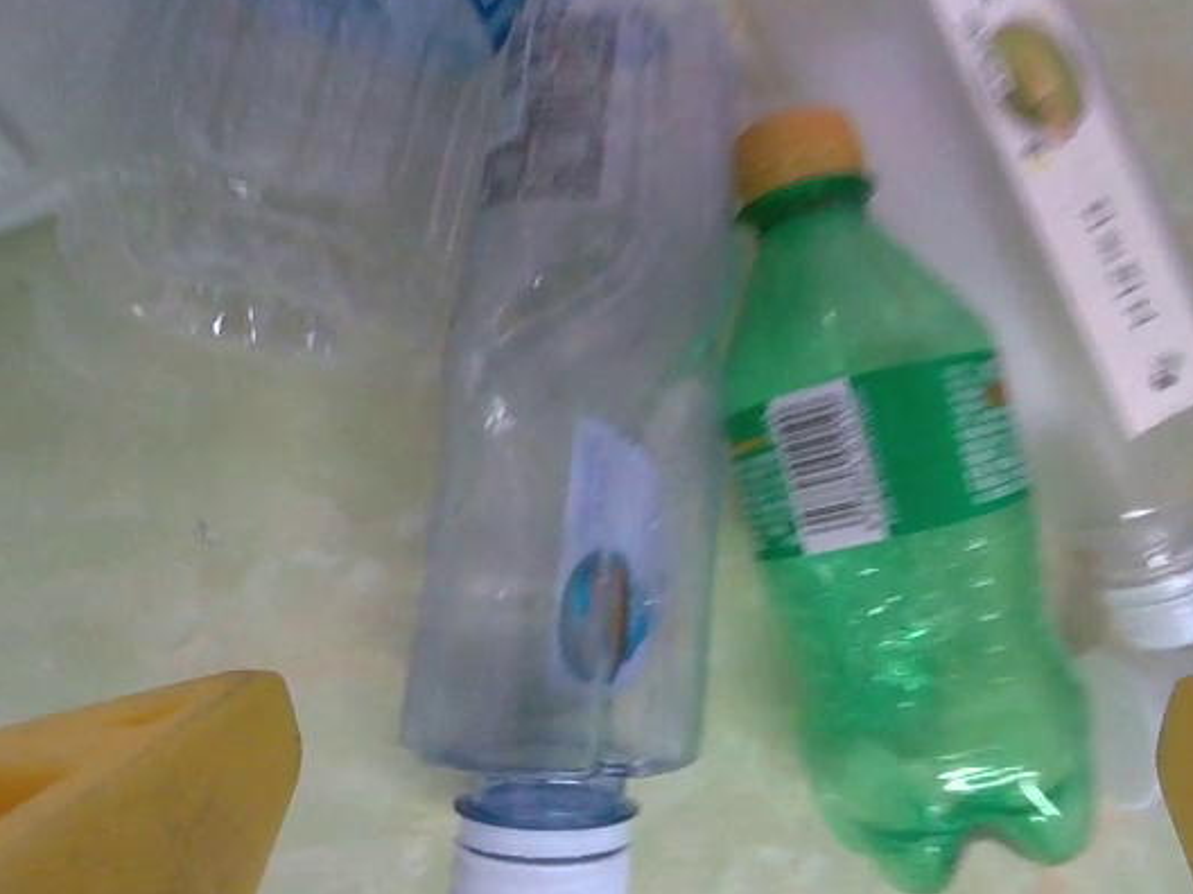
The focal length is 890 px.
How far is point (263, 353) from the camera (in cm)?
18.6
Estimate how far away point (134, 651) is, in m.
0.169
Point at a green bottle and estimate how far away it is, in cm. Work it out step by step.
Position in the image: (868, 421)
Endpoints: (789, 111), (971, 838)
Size in the image = sqrt((971 - 789)**2 + (838 - 111)**2) = 749 px
Real size ~ 15.2 cm
Depth = focal length * real size / size in the image = 890 * 15.2 / 749 = 18.1 cm
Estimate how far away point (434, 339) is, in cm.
19.8
